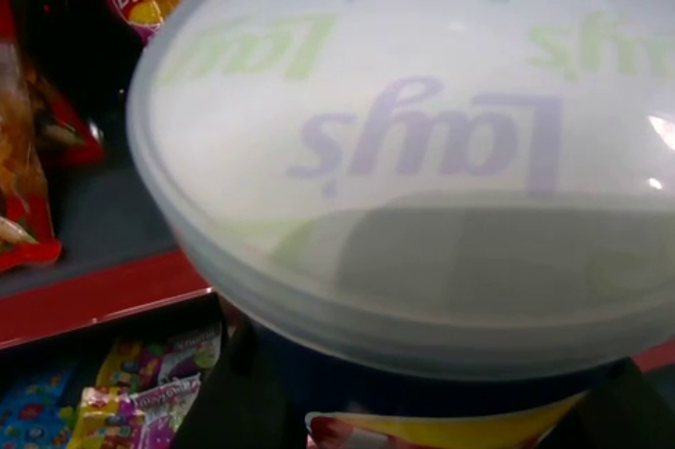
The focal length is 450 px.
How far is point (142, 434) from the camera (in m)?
0.67
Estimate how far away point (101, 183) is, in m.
0.42
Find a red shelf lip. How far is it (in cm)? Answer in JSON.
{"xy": [118, 291], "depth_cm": 34.1}
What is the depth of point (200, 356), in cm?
74.7
